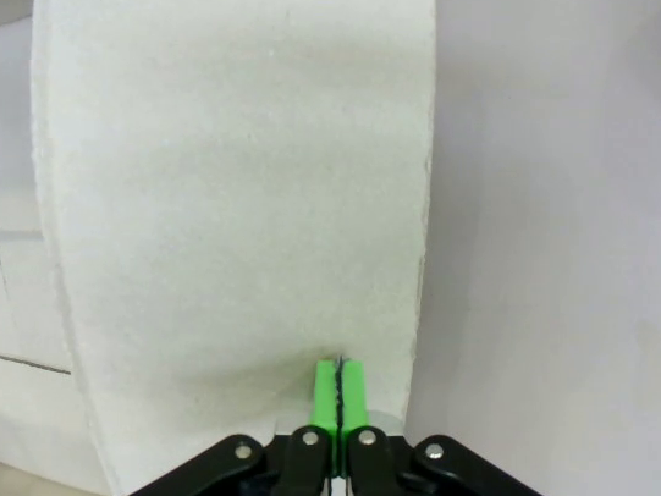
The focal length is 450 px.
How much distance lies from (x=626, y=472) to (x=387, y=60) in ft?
0.990

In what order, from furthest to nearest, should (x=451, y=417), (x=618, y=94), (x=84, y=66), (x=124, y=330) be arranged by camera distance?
1. (x=451, y=417)
2. (x=618, y=94)
3. (x=124, y=330)
4. (x=84, y=66)

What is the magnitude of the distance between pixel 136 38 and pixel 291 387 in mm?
126

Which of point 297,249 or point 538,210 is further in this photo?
point 538,210

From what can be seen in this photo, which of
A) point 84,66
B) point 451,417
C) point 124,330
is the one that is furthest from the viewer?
point 451,417

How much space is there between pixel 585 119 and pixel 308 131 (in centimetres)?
14.0

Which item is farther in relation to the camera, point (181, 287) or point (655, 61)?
point (655, 61)

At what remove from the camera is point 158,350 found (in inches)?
5.70

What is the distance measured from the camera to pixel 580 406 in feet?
0.716

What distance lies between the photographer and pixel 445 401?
0.733 feet

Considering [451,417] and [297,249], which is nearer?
[297,249]

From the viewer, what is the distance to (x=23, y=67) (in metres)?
0.200

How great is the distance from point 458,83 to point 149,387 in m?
0.178

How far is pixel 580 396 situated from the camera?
0.217m

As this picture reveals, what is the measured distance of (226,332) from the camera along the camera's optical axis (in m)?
0.143

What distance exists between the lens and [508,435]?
0.226 meters

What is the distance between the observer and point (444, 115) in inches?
7.53

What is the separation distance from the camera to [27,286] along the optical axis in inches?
9.39

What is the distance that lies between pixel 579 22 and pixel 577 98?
0.124ft

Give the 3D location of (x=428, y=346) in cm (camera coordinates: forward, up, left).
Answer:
(22.1, -5.0, -5.1)

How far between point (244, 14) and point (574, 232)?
0.174 meters

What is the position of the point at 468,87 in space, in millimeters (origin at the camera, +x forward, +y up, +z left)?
(182, 71, -61)

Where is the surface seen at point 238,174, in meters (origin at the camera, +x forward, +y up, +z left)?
(0.129, 0.022, 0.027)
